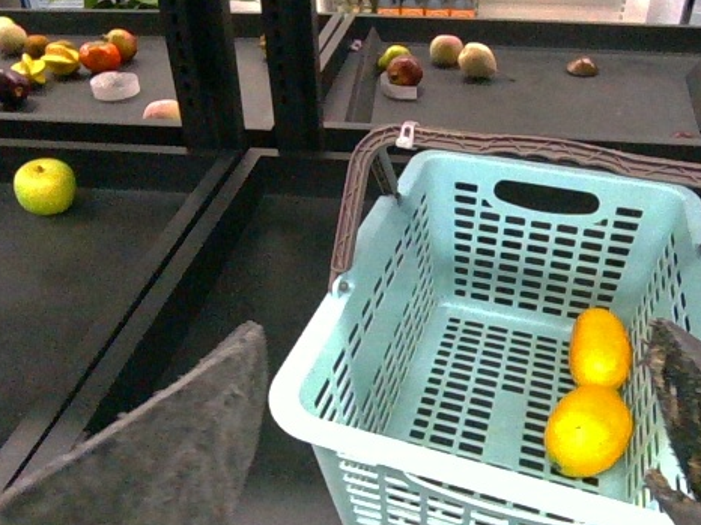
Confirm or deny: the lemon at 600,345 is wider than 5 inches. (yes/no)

No

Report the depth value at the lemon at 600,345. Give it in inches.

22.8 inches

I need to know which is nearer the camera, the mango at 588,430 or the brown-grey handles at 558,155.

The brown-grey handles

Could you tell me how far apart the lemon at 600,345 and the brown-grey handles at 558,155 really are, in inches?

10.2 inches

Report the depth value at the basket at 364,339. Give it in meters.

0.485 meters

